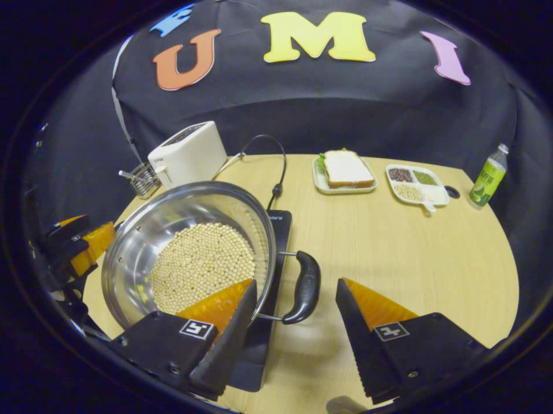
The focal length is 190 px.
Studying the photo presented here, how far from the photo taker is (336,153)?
458mm

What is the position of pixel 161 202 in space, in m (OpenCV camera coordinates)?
(-0.195, -0.010, 0.268)

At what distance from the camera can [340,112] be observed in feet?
1.673

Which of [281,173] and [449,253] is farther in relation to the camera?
[281,173]

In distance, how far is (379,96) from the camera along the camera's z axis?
42.5cm

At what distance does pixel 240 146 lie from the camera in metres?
0.674

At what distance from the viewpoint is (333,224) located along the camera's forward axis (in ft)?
1.121

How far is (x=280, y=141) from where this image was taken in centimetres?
63.5

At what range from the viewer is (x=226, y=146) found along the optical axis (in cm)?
67.8

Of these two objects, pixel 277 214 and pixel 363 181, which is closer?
pixel 277 214

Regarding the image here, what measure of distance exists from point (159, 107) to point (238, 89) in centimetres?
33.2

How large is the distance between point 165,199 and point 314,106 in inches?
20.81

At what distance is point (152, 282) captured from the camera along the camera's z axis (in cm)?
21.9

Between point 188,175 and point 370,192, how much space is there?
1.432 ft

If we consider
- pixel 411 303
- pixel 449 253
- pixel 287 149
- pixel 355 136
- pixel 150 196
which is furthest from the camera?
pixel 287 149

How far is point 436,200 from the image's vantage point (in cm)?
31.5

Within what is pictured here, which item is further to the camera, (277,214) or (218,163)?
(218,163)

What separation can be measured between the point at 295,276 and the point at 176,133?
2.409 ft

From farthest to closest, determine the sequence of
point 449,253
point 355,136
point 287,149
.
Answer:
point 287,149
point 355,136
point 449,253

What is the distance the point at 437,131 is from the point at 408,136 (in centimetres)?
13.3

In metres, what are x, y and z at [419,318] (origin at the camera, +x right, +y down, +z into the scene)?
(0.072, 0.067, 0.057)

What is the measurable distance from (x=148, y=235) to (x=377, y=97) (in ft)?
2.367

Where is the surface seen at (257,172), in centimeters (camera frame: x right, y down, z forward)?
(-5.4, -11.1, 51.5)
